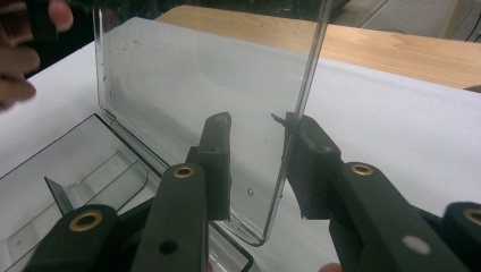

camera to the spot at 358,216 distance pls 5.7 cm
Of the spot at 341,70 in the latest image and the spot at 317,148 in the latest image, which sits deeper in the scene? the spot at 341,70 in the latest image
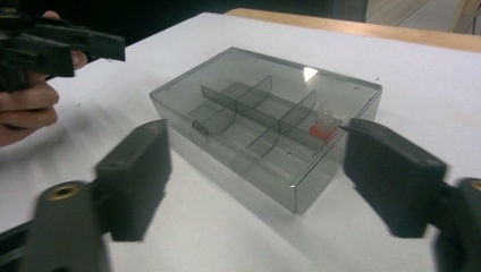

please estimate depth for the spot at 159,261 17.3 cm
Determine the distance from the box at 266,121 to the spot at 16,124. 26.3 cm
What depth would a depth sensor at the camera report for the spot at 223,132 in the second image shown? 26.1 cm
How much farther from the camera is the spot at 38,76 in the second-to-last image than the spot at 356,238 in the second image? 24.4 cm
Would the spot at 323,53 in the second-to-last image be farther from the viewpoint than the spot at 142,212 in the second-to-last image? yes
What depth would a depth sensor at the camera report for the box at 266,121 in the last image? 23.5 cm
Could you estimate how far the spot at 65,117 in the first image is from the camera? 30.1 cm
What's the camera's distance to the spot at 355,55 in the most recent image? 33.7 cm
